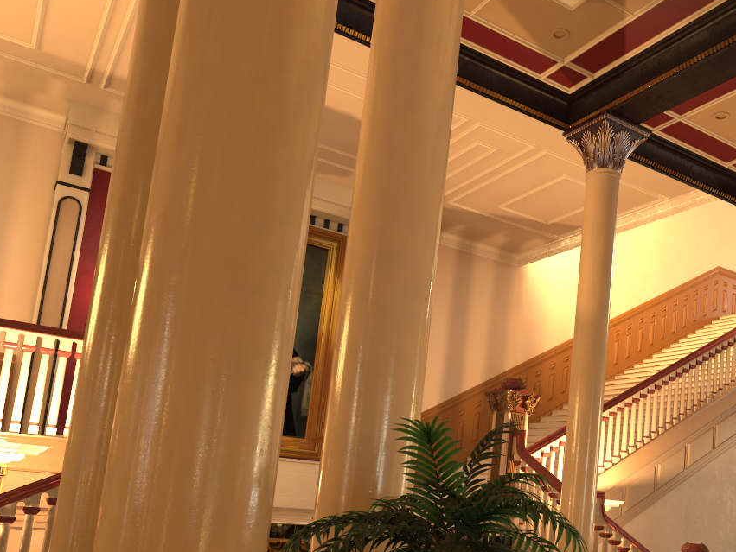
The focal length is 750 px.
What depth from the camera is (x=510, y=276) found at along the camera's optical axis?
533 inches

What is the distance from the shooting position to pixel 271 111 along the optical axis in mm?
1702

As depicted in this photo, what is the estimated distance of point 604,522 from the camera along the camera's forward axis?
710cm

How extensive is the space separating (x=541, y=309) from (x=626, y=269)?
244 cm

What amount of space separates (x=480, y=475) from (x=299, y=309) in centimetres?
372

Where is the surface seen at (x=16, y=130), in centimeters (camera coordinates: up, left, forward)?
(177, 440, 1041)

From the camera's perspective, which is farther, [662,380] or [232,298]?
[662,380]

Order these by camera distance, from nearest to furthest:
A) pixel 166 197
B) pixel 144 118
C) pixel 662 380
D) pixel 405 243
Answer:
pixel 166 197 → pixel 144 118 → pixel 405 243 → pixel 662 380

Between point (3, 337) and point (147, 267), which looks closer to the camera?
point (147, 267)

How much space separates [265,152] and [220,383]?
0.50m

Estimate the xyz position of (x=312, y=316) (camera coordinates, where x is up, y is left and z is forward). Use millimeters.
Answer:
(-614, 808, 11393)

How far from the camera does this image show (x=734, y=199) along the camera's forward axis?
943cm

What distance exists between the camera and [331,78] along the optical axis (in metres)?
8.80

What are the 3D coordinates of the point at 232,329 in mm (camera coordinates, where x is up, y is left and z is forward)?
(-111, 272, 1564)

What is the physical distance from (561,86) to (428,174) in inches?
224

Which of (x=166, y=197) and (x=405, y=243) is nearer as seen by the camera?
(x=166, y=197)

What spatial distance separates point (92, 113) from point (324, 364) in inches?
175

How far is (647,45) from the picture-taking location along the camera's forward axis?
23.5ft

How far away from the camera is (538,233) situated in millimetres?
12496

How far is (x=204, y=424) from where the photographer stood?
1.50 m

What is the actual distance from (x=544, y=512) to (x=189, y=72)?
122 centimetres

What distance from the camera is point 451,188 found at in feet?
36.8

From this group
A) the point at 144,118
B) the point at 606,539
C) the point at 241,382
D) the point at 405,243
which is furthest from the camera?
the point at 606,539
